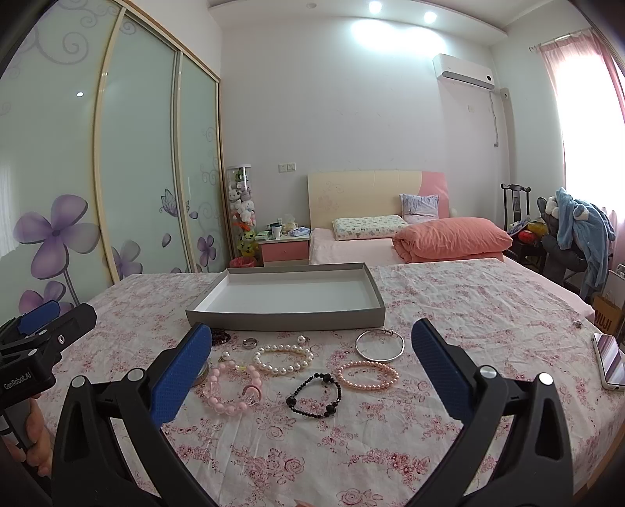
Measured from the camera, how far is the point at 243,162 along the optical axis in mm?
2318

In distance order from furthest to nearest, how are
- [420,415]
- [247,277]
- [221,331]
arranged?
[247,277]
[221,331]
[420,415]

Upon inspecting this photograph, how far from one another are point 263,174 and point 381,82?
163.1 cm

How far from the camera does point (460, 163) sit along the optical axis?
88.20 inches

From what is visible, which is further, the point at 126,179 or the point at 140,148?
the point at 140,148

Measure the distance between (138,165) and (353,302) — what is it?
4.672 feet

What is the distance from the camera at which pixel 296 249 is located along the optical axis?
85.70 inches

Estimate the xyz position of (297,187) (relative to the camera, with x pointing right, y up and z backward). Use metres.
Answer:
(-0.145, 0.664, -2.385)

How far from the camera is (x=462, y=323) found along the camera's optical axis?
32.2 cm

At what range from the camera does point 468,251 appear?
1.158 metres

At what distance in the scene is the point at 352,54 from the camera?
1.937 metres

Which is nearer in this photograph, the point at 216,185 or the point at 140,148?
the point at 140,148

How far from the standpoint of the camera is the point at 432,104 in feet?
6.773

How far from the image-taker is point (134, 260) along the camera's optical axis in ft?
3.550

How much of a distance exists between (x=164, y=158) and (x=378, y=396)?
5.781 ft

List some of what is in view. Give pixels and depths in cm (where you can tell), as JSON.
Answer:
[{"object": "small ring", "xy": [249, 343]}, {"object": "phone", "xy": [609, 365]}, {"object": "shallow grey tray", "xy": [285, 318], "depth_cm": 34.9}, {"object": "pink pearl bracelet", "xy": [367, 374]}, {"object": "white pearl bracelet", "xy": [284, 358]}, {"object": "silver bangle", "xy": [380, 345]}]

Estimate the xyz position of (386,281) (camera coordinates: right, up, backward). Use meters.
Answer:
(0.163, -0.063, -0.509)

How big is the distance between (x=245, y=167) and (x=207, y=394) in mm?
2257
